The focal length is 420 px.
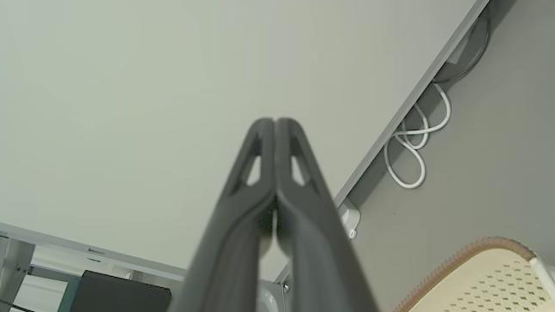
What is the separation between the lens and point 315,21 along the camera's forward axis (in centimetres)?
65.8

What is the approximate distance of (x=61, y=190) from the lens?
816 mm

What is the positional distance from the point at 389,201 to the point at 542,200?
329 mm

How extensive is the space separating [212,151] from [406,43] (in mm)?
401

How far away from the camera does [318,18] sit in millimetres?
657

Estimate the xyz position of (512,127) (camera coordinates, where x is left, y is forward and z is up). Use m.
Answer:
(-0.361, 0.636, 0.044)

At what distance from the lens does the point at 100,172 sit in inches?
31.51

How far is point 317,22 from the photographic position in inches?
26.00

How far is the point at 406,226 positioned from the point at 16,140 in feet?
2.37

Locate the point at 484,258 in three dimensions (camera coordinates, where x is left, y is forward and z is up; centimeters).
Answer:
(-22.2, 45.8, -11.0)

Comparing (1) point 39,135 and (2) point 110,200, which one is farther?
(2) point 110,200

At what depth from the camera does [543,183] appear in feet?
1.86

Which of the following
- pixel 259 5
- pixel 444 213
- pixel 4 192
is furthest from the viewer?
pixel 4 192

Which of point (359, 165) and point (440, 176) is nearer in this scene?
point (440, 176)

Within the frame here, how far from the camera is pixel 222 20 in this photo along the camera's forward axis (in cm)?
64.3

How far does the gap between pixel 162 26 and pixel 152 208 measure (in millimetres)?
392

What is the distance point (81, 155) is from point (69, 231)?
7.97 inches

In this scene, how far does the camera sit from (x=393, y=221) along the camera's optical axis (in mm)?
834

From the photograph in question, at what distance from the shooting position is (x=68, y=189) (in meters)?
0.82

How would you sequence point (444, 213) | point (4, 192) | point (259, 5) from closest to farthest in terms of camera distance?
point (259, 5) < point (444, 213) < point (4, 192)

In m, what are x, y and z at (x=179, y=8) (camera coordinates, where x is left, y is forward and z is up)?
(0.152, 0.625, 0.228)

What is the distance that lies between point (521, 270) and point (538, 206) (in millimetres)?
148

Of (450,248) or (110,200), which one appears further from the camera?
(110,200)
